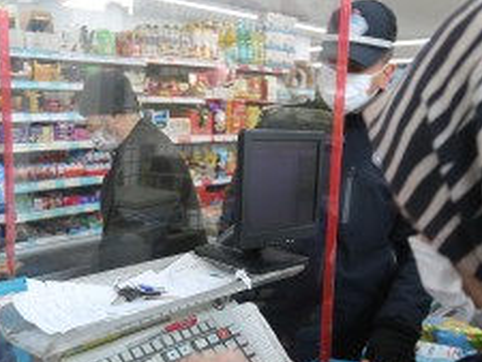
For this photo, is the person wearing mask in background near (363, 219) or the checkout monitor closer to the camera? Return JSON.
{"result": "checkout monitor"}
